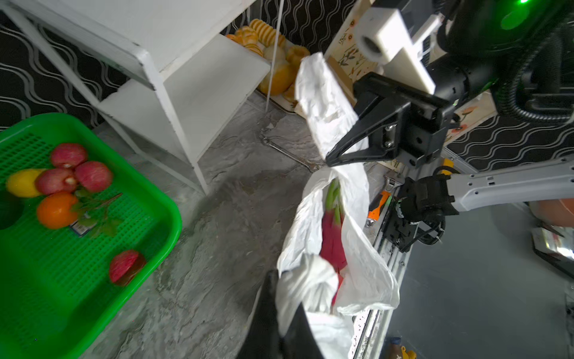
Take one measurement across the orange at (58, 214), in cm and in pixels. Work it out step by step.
Real size ≈ 6.0 cm
Edges: (52, 194), (63, 226)
Apparent size = √((63 - 52)² + (226 - 194)²) = 34 px
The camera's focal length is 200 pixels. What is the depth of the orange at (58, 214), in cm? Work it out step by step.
Depth = focal length × real size / apparent size = 200 × 6.0 / 34 = 35.3 cm
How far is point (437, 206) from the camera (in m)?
0.43
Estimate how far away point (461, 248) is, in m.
0.54
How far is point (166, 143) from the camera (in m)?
0.34
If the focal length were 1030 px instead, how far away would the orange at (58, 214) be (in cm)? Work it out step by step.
Depth = focal length × real size / apparent size = 1030 × 6.0 / 34 = 181.8 cm
